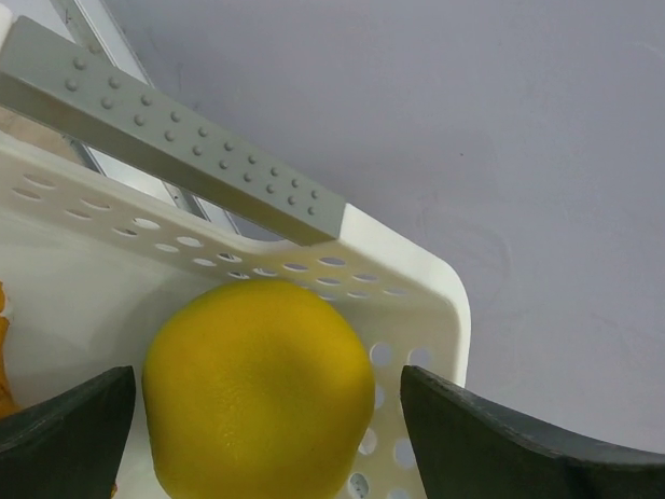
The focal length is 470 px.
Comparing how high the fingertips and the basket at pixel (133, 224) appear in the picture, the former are lower.
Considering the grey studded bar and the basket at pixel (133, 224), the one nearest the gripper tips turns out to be the basket.
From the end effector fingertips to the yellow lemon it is 18 mm.
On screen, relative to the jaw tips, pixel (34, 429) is lower.
